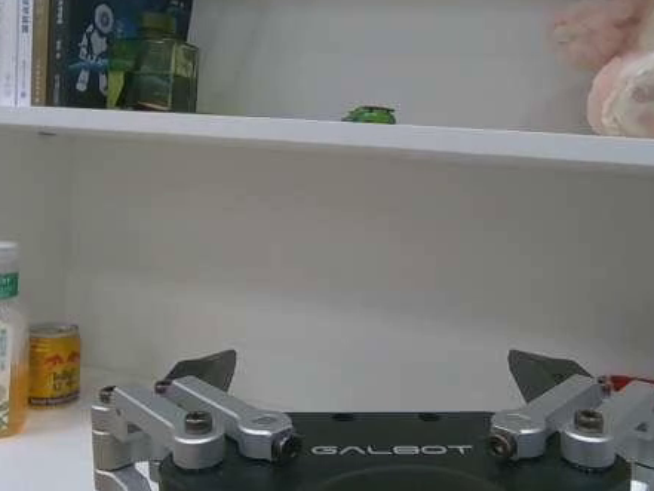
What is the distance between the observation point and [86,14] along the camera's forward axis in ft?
1.98

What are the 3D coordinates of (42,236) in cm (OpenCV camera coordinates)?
(-38.5, -1.2, 79.4)

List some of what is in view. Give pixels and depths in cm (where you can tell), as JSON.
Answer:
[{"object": "tiny green toy car", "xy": [371, 114]}, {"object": "can", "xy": [55, 362], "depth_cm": 68.7}]

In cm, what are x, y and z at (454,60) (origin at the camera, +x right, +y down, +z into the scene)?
(14.3, -20.8, 64.2)

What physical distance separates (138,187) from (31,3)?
265 millimetres

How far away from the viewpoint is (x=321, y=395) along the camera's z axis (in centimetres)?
73.3

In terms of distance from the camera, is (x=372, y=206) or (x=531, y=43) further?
(x=372, y=206)

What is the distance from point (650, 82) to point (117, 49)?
0.53m

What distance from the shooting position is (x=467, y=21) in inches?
24.91

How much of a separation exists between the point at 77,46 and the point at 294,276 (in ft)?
1.16

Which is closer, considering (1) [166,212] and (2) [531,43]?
(2) [531,43]

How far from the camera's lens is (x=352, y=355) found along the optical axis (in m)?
0.71

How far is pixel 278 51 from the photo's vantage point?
27.92 inches

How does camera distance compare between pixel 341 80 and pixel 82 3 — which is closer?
pixel 82 3

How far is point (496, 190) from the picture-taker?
64.2 centimetres

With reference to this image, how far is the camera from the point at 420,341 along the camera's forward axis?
687 mm

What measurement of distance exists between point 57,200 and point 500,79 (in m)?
0.60

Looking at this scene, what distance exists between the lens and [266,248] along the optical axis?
0.74 m
